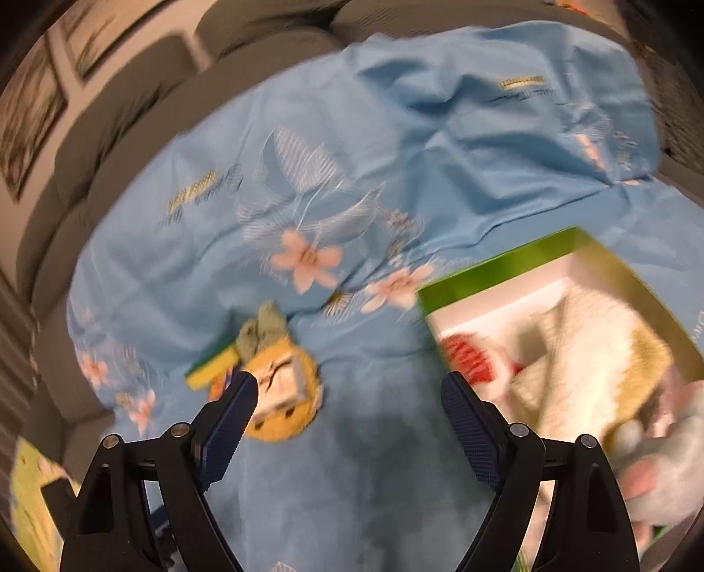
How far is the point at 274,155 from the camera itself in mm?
301

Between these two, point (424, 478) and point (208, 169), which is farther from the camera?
point (208, 169)

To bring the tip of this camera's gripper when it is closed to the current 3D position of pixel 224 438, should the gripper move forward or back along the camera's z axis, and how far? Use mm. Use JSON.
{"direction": "back", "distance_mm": 55}

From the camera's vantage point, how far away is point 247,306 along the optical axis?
37.8 cm

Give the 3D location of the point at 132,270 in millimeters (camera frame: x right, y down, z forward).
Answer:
(-378, -52, 358)

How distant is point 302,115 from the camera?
0.920 feet

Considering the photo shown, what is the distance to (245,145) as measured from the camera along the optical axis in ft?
0.98

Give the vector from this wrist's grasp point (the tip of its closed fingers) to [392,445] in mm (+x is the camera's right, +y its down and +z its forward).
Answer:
(37, 93, 86)

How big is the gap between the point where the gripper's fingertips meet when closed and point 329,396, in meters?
0.17

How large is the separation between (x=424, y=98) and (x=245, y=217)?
1.007 feet

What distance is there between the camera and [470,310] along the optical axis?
26.0cm

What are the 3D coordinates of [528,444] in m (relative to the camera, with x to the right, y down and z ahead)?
(0.054, 0.044, 0.061)

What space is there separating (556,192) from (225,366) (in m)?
0.59

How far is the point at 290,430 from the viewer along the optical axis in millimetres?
255

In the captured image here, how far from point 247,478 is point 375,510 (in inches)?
6.09

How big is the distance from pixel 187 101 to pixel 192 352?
1.645 feet

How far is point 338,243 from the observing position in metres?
0.34

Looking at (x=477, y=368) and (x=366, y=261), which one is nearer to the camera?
(x=477, y=368)

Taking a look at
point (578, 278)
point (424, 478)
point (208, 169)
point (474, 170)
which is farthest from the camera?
point (474, 170)

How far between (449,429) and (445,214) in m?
0.31

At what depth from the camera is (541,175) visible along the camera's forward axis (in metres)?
0.33

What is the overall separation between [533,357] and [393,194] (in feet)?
0.82

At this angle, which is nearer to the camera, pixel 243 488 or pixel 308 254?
pixel 243 488

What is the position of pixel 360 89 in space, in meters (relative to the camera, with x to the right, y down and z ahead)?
(0.014, -0.263, 0.263)

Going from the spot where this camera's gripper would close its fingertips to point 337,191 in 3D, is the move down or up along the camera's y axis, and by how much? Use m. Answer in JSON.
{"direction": "up", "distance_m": 0.169}

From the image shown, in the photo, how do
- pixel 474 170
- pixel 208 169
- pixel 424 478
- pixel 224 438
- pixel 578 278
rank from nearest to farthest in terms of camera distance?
pixel 224 438 → pixel 424 478 → pixel 578 278 → pixel 208 169 → pixel 474 170

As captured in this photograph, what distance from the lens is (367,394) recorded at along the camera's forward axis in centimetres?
26.5
